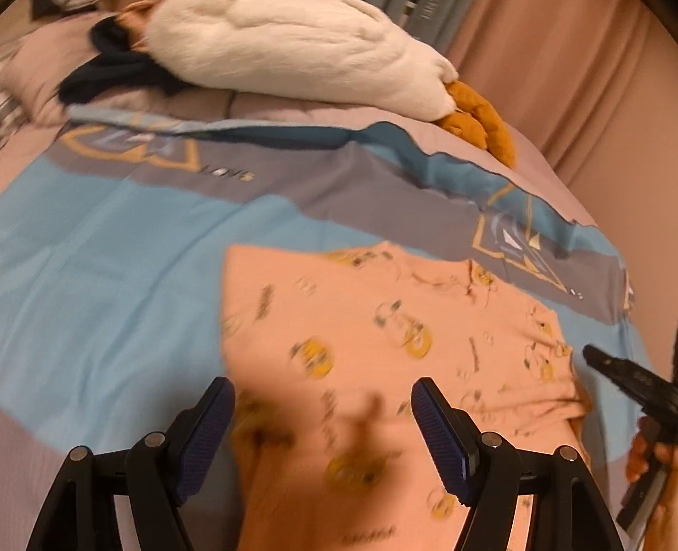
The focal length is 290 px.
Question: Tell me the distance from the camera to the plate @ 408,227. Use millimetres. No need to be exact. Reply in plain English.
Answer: I can't tell, because I don't see any plate.

